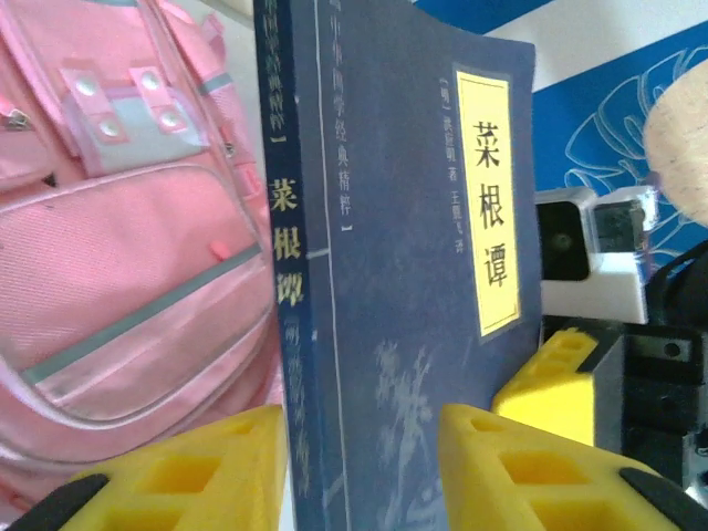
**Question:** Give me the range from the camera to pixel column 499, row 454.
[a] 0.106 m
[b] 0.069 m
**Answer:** [b]

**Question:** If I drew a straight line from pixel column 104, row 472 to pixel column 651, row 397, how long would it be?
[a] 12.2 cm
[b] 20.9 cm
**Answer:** [b]

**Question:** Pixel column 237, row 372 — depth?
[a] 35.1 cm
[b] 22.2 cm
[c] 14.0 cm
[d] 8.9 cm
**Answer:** [a]

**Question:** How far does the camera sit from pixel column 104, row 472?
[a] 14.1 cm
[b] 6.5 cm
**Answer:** [b]

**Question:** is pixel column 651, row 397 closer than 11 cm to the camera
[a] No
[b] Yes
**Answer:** [a]

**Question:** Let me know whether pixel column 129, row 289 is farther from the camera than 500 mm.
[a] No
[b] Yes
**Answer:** [a]

